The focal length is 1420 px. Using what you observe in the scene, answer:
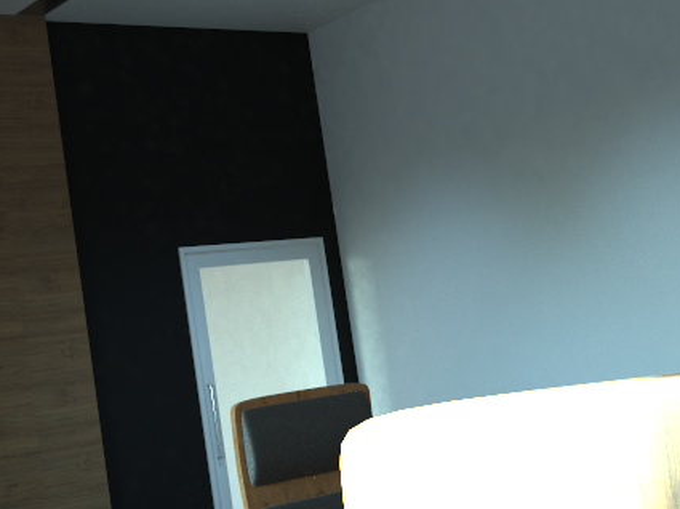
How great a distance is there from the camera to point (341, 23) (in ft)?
34.1

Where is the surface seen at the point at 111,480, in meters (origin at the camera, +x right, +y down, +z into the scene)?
(-1.45, 1.45, 9.25)

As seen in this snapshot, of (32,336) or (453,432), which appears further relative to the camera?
(32,336)

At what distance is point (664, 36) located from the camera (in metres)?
7.96

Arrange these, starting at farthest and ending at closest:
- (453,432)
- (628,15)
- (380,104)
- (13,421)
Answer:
(380,104)
(13,421)
(628,15)
(453,432)

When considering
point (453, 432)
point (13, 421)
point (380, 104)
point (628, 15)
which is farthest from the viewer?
point (380, 104)

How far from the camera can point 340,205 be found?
10.5 metres

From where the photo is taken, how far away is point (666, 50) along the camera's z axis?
7.95 meters

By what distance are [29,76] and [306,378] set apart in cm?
285

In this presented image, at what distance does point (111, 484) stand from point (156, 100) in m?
2.61

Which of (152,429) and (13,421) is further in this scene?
(152,429)

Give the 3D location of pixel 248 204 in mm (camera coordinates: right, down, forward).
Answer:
(-638, -358, 10185)

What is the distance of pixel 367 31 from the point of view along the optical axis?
10.1 meters

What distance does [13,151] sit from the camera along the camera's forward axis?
911 cm

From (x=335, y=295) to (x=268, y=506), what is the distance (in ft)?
23.3

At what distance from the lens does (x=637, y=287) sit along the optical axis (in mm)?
8251

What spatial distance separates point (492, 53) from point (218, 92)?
2.12 meters

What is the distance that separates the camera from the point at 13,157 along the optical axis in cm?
910

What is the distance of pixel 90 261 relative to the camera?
9.40 meters

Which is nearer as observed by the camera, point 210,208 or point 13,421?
point 13,421

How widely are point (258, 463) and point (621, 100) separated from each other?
5.39 m

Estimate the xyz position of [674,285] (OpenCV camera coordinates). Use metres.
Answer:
(1.92, 0.18, 8.02)

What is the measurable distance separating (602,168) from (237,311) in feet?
9.63
